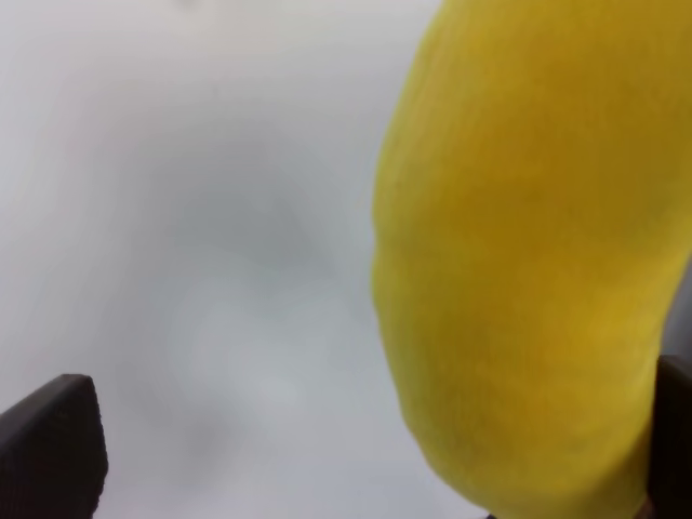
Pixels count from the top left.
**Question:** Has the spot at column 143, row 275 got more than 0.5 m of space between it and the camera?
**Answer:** No.

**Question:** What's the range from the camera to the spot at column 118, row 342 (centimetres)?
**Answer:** 31.8

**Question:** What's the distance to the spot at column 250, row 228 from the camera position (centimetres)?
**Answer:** 31.5

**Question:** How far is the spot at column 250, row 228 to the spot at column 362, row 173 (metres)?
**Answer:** 0.060

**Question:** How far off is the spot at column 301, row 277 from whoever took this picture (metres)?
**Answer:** 0.323

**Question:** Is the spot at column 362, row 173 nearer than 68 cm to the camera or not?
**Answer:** Yes.

